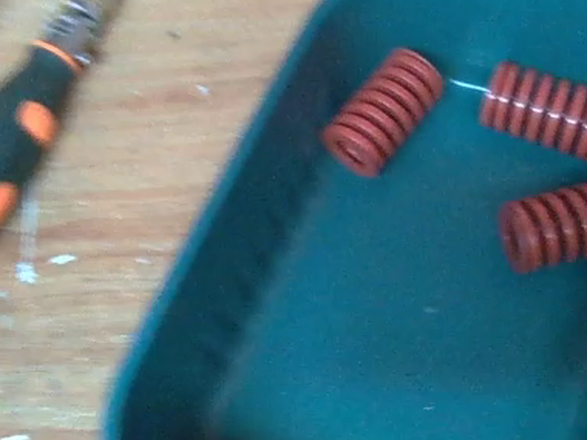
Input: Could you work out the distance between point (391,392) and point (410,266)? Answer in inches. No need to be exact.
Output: 2
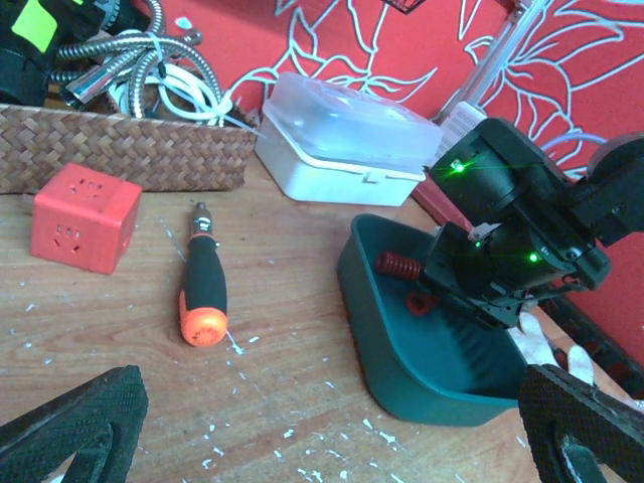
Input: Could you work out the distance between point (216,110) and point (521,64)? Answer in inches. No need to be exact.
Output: 25
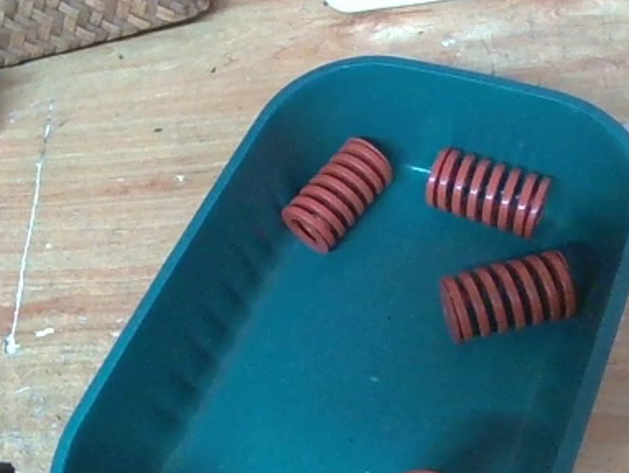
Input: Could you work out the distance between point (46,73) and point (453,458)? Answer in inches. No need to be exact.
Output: 14
